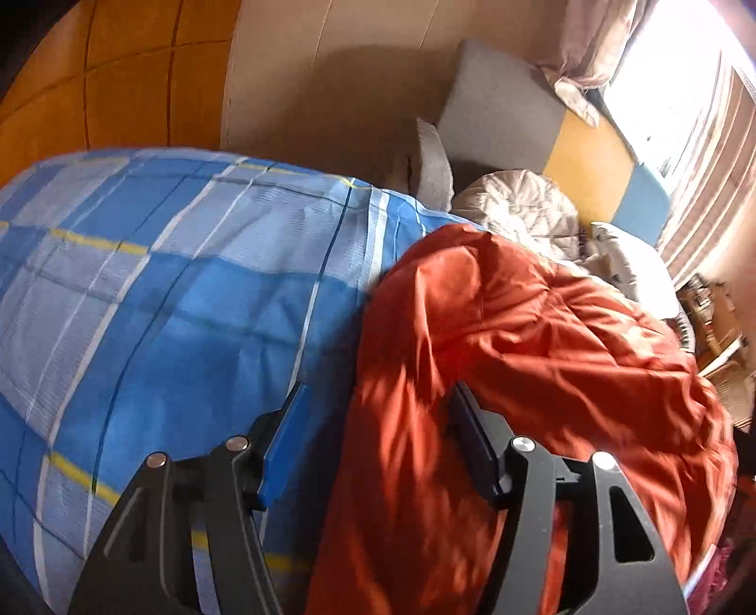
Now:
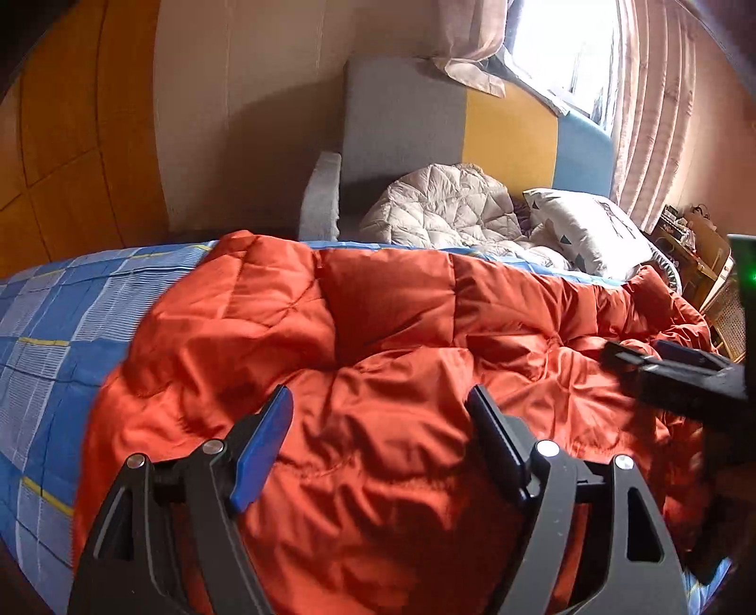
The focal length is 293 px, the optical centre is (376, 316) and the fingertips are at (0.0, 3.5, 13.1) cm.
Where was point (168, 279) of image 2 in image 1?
[313, 206]
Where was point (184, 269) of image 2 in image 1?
[333, 201]
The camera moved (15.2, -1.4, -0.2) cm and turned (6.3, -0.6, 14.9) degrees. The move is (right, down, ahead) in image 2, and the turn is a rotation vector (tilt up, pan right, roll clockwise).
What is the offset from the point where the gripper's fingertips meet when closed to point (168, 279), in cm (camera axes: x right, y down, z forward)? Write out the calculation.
Same point in image 1: (313, 206)
Lens distortion: too large to triangulate
Depth ≈ 25.3 cm
Right of the camera ≈ -22.3 cm
Down from the camera ≈ -4.0 cm
Offset = (right, down, depth) - fingertips = (-22.3, -4.0, 25.3) - (0.0, 3.5, 13.1) = (-22.3, -7.5, 12.2) cm
If I closed now, would that point be between the fingertips? no
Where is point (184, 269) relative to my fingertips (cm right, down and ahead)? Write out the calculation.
Same point in image 1: (333, 201)
Lens distortion: too large to triangulate
Depth ≈ 26.6 cm
Right of the camera ≈ -21.1 cm
Down from the camera ≈ -5.1 cm
Offset = (right, down, depth) - fingertips = (-21.1, -5.1, 26.6) - (0.0, 3.5, 13.1) = (-21.1, -8.6, 13.5) cm
If I closed now, would that point be between the fingertips? no
